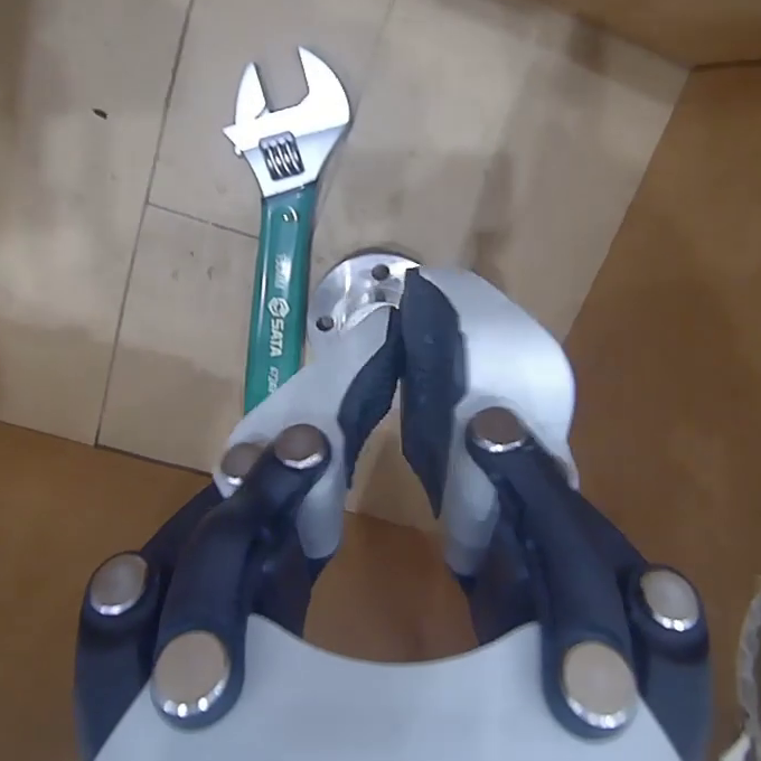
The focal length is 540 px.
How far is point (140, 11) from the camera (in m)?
0.178
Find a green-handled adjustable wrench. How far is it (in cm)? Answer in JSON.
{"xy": [284, 147], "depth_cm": 18.5}
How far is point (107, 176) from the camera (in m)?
0.197
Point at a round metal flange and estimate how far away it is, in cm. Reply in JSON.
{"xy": [368, 282], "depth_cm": 20.2}
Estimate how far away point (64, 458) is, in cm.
22.5
